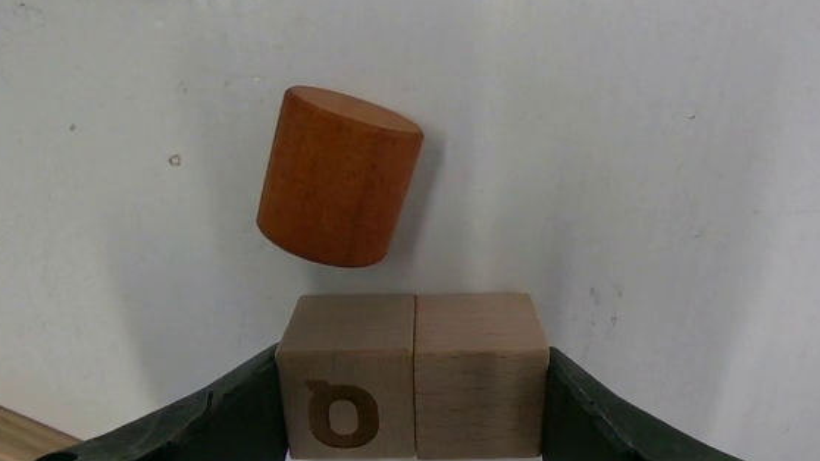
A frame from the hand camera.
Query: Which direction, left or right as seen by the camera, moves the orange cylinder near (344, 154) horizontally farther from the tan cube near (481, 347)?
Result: Left.
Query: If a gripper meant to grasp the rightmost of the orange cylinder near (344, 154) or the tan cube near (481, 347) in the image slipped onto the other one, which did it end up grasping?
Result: The orange cylinder.
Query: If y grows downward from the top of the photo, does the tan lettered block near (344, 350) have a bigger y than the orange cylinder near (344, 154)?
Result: Yes.
